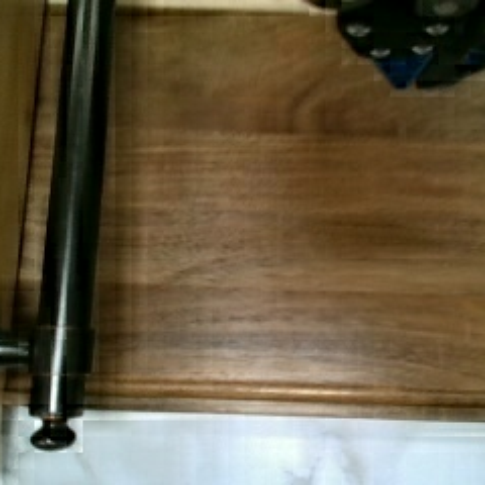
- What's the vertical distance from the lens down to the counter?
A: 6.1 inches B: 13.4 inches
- B
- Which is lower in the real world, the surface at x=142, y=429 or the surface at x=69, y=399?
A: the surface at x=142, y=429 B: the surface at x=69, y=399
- A
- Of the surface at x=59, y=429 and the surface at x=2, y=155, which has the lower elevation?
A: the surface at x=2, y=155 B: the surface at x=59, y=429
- A
